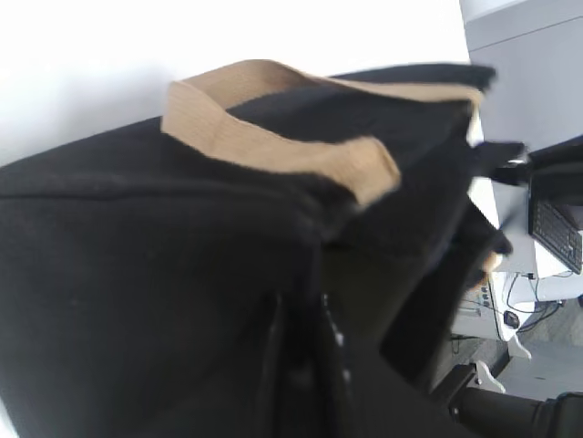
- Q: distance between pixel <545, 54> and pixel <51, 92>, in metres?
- 1.223 metres.
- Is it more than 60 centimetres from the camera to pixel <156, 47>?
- Nope.
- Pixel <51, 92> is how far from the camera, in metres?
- 0.261 metres.
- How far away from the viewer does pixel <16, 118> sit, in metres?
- 0.247 metres.
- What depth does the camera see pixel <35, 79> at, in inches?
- 10.0 inches.
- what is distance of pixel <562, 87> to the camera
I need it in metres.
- 1.146 metres.
